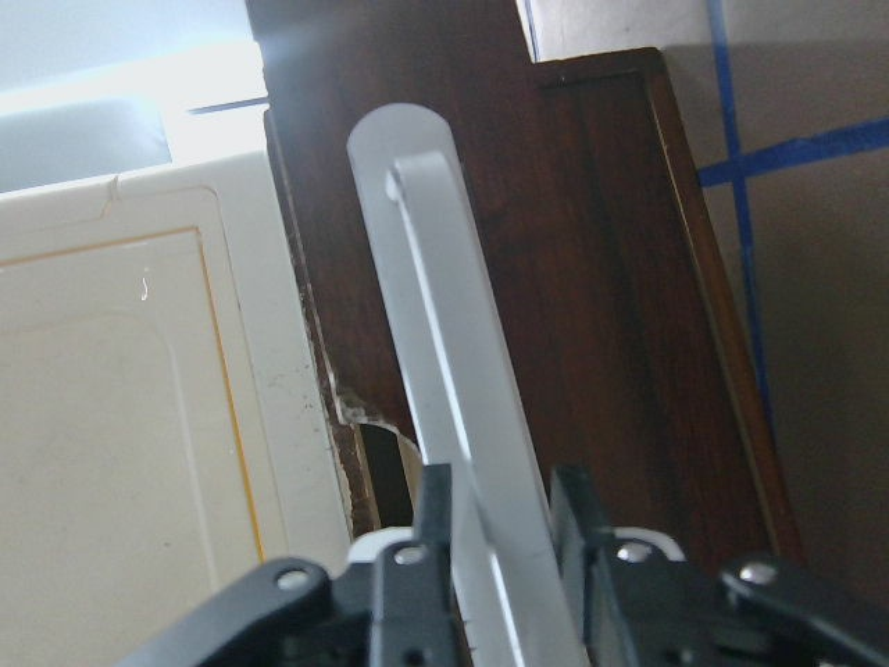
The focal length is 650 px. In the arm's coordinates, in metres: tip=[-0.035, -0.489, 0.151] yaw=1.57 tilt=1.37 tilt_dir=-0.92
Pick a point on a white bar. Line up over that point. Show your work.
White bar: at (467, 413)
Where the gripper would land: (502, 488)
Error right in the picture: about -0.009 m
Error up in the picture: about 0.022 m
Picture right, in the arm's axes = (cos(yaw), sin(yaw)) = (cos(1.57), sin(1.57)) = (0.001, 1.000)
Picture up, in the arm's axes = (-sin(yaw), cos(yaw)) = (-1.000, 0.001)
Move = error right * picture right + error up * picture up = -0.009 * (0.001, 1.000) + 0.022 * (-1.000, 0.001) = (-0.022, -0.009) m
New position = tip + move = (-0.035, -0.489) + (-0.022, -0.009) = (-0.057, -0.498) m
Distance to move = sqrt((-0.022)^2 + (-0.009)^2) = 0.024 m
Lined up before moving (within 0.02 m)? 0.024 >= 0.02, so no
